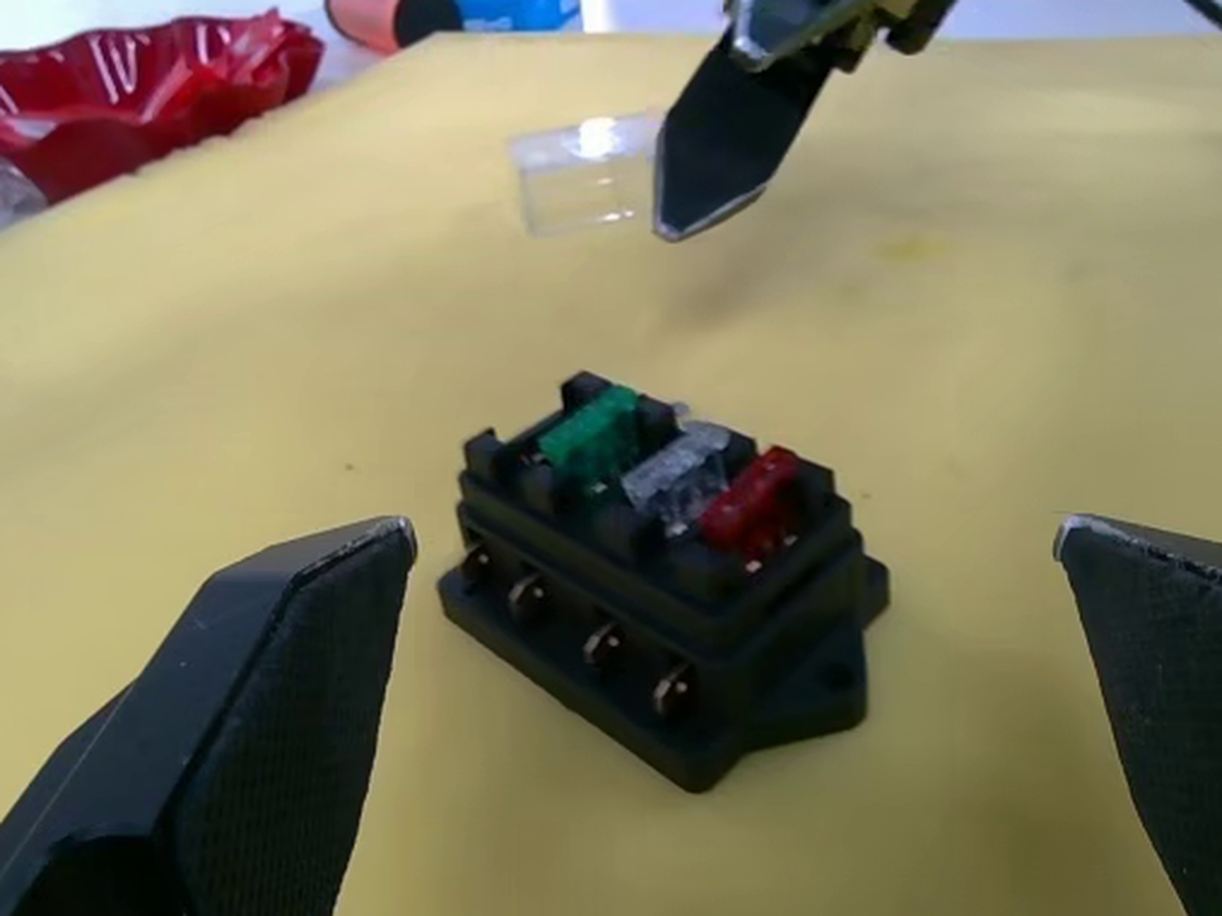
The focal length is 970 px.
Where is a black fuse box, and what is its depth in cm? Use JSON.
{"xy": [676, 577], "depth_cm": 13.7}
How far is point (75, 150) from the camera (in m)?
0.432
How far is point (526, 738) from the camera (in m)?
0.152
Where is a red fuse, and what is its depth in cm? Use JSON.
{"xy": [750, 517], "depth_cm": 13.7}
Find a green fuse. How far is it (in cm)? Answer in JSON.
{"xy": [594, 444], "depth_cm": 15.4}
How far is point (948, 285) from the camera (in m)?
0.257
